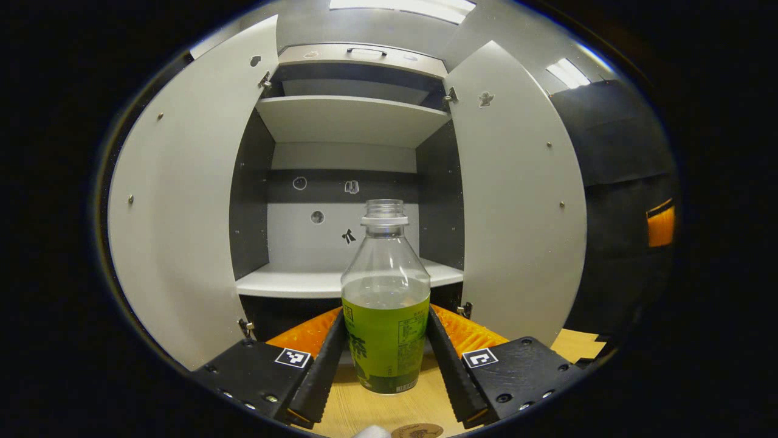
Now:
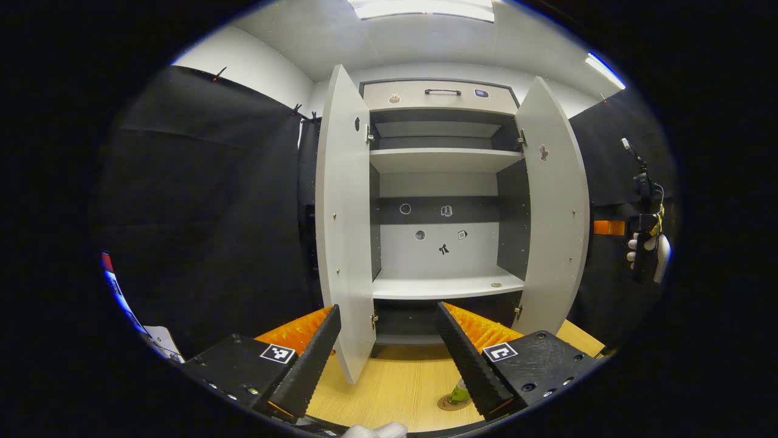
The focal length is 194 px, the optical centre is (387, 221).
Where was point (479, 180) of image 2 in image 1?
[395, 155]
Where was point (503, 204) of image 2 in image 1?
[423, 183]
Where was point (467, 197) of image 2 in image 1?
[378, 172]
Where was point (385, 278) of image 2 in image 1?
[267, 271]
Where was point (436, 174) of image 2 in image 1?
[343, 145]
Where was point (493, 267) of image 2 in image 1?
[414, 257]
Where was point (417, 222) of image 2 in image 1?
[314, 200]
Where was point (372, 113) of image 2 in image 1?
[281, 66]
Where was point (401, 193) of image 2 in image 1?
[298, 165]
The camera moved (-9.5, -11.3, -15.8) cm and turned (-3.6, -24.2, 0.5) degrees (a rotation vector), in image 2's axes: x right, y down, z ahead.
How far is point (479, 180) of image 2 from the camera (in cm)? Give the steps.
Same point in image 1: (395, 155)
Lens distortion: too large to triangulate
Depth ~ 70.9 cm
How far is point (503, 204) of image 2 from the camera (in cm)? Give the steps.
Same point in image 1: (423, 183)
Lens distortion: too large to triangulate
Depth ~ 65.2 cm
